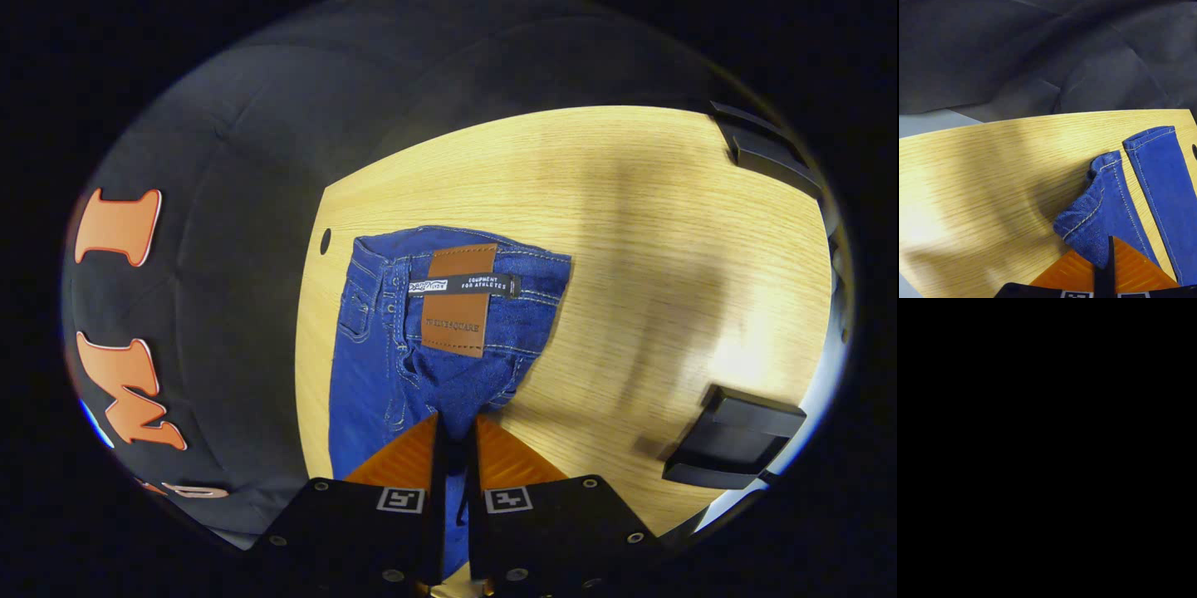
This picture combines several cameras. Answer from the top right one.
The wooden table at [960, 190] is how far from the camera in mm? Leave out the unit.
154
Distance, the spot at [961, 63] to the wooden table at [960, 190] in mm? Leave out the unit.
662
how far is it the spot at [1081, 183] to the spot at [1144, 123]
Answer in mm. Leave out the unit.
214
